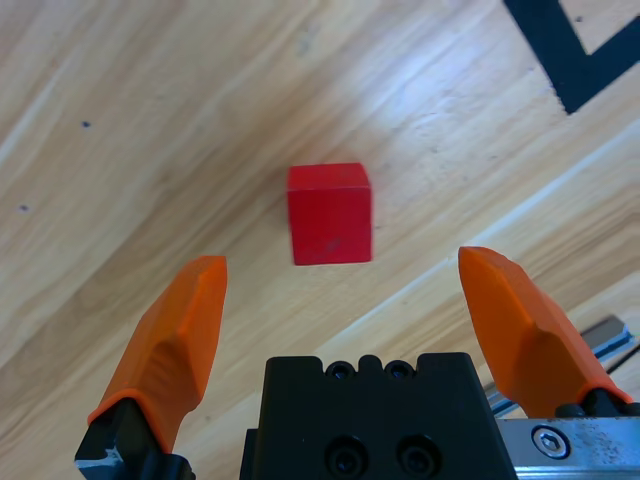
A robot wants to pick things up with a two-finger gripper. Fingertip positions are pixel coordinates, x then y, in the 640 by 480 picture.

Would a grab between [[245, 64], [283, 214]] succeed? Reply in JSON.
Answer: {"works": false, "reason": "finger_hits_object"}

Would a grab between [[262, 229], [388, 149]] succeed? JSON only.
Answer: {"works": true}

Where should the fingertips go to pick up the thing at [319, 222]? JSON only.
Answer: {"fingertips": [[272, 208], [385, 200]]}

